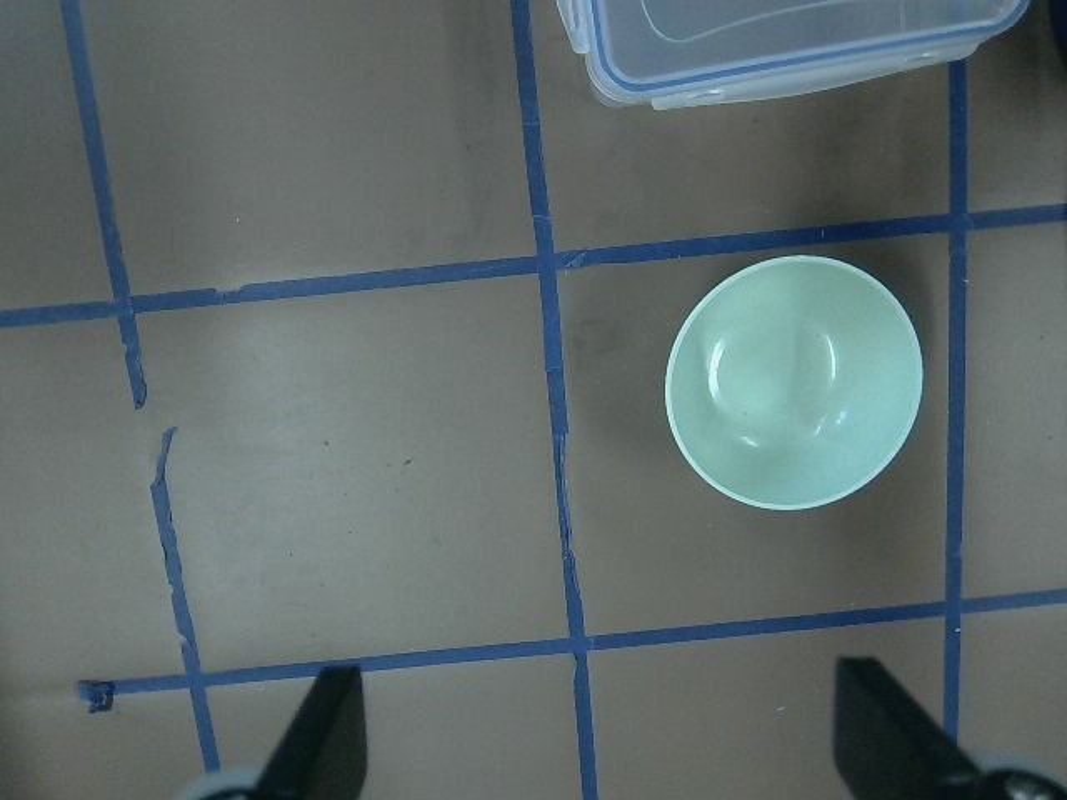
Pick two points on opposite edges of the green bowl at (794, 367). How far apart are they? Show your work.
Physical size: about 13.5 cm
Edge pixels: (677, 441), (911, 324)
Apparent size = sqrt((911 - 677)^2 + (441 - 324)^2) = 262 px
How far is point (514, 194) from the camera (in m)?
0.440
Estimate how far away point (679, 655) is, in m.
0.498
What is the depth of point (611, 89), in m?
0.362
